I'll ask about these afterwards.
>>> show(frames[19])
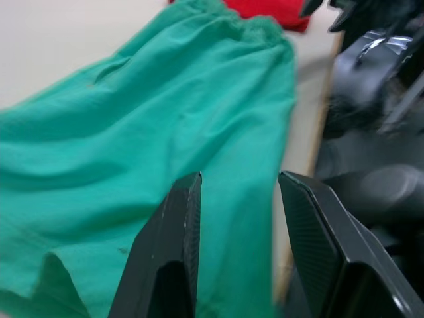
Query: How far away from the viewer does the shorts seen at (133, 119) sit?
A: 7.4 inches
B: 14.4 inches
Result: A
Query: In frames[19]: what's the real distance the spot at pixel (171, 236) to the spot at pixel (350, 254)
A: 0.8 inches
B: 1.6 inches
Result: B
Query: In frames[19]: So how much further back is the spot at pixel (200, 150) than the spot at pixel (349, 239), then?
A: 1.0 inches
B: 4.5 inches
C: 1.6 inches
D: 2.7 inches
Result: B
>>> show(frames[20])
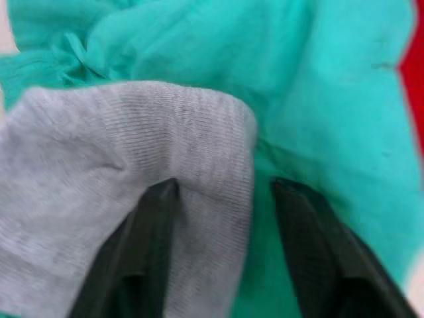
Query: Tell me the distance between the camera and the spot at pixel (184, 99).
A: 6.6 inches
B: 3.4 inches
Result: B
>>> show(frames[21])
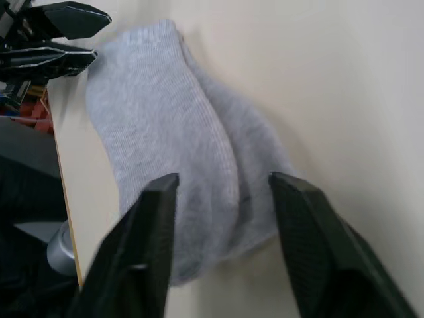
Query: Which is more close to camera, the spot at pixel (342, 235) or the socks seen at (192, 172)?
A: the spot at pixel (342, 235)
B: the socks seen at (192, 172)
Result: A
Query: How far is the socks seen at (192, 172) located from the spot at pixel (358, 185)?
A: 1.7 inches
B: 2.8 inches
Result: B
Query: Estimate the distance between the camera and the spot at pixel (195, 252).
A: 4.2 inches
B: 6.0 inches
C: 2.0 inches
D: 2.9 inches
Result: A
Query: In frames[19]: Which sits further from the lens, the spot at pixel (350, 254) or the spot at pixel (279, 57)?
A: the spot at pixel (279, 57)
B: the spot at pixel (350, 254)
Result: A
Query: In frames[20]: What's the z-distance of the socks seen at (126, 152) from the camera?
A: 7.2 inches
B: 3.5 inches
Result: B
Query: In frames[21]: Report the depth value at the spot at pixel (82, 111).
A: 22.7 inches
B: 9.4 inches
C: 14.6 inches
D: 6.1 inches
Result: B
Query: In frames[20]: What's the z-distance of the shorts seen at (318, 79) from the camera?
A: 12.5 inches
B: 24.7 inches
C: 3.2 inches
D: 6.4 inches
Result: C
